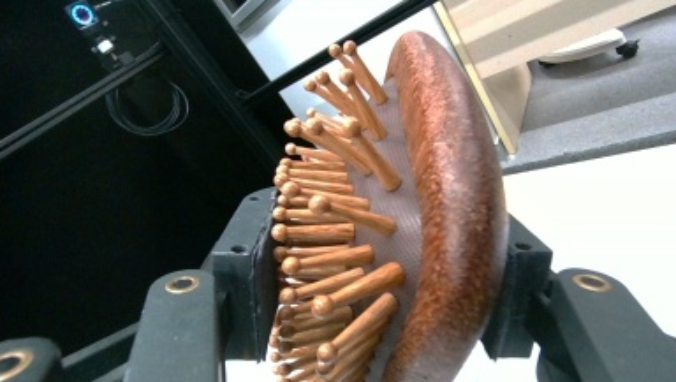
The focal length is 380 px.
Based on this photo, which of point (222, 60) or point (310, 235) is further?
point (222, 60)

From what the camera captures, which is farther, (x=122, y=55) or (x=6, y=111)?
(x=122, y=55)

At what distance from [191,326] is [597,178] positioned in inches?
13.34

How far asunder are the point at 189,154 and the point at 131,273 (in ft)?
1.532

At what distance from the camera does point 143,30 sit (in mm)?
1306

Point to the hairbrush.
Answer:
(435,201)

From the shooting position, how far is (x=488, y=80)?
1333mm

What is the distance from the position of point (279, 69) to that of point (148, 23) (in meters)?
0.489

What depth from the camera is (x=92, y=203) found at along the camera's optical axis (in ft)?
3.898

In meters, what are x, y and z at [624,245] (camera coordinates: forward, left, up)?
(0.233, -0.173, -0.033)

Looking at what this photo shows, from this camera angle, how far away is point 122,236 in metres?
1.239

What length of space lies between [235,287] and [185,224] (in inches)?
56.02

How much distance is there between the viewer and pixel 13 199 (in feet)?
3.401

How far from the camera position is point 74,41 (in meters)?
1.183

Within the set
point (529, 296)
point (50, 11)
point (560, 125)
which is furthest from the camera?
point (560, 125)

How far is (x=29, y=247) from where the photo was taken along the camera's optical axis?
1055 millimetres

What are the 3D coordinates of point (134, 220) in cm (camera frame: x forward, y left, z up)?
(127.4, 68.7, -10.1)

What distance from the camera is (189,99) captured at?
142.2 cm
